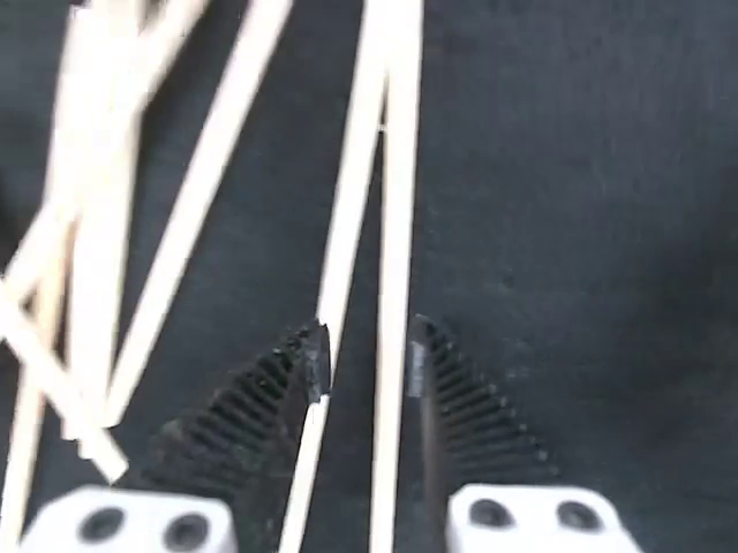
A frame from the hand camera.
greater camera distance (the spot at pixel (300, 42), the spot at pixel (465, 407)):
spot at pixel (300, 42)
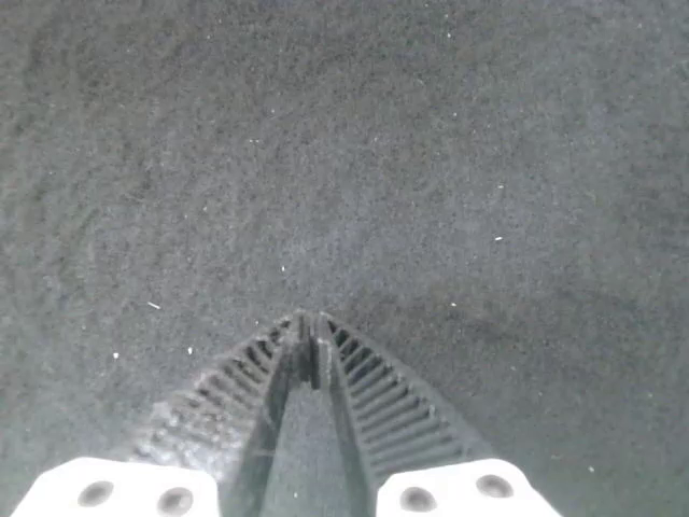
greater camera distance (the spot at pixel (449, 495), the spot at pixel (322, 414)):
spot at pixel (322, 414)
